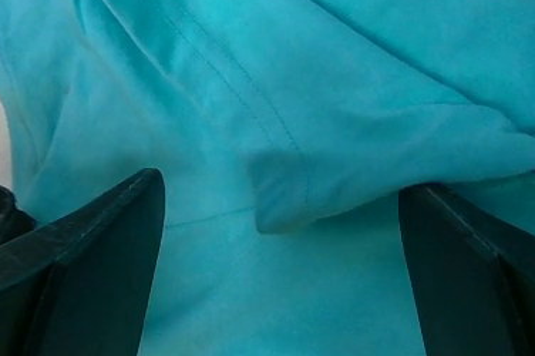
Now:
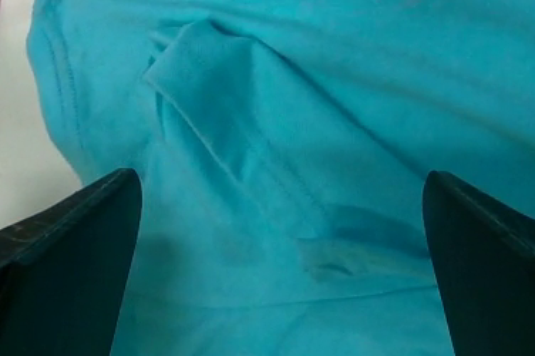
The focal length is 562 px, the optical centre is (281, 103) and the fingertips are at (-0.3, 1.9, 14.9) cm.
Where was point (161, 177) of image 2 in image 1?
[87, 86]
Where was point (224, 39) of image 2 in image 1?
out of view
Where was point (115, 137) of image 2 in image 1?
[38, 47]
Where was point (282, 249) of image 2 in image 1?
[222, 149]
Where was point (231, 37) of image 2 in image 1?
out of view
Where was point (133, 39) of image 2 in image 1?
out of view
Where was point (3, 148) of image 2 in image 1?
out of view
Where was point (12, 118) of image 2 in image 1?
out of view
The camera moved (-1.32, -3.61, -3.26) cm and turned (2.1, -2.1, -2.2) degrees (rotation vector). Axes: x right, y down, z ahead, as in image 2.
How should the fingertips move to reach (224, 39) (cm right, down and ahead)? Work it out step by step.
Same point in image 1: out of view, so can't triangulate
Depth by eye ≈ 22.0 cm
Right of the camera = (x − centre x) × depth / focal length = (224 − 281) × 22.0 / 562 = -2.2 cm
Down from the camera = (y − centre y) × depth / focal length = (39 − 103) × 22.0 / 562 = -2.5 cm
From the fingertips = (right, down, depth) − fingertips = (-2.2, -2.5, 22.0) − (-0.3, 1.9, 14.9) = (-1.9, -4.4, 7.1) cm
If I closed now, would that point be between the fingertips? no
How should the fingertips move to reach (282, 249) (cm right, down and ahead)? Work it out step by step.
Same point in image 1: (222, 149)
Lens distortion: small
Without the rotation = (222, 149) rotated by (-2.1, 2.1, 2.2) degrees = (240, 168)
Disparity in y = 168 − 249 = -81 px
Pixels from centre = 168 − 103 = 65 px
Depth = (focal length × move down − pixels from centre × move ahead) / disparity = (562 × (-3.61) − 65 × (-3.26)) / (-81) = (-2028.82 − (-211.9)) / (-81) = -1816.92 / (-81) = 22.4 cm
Right of the camera = (x − centre x) × depth / focal length = (282 − 281) × 22.4 / 562 = 0.0 cm
Down from the camera = (y − centre y) × depth / focal length = (249 − 103) × 22.4 / 562 = 5.8 cm
From the fingertips = (right, down, depth) − fingertips = (0.0, 5.8, 22.4) − (-0.3, 1.9, 14.9) = (0.3, 3.9, 7.5) cm
If I closed now, would that point be between the fingertips? no
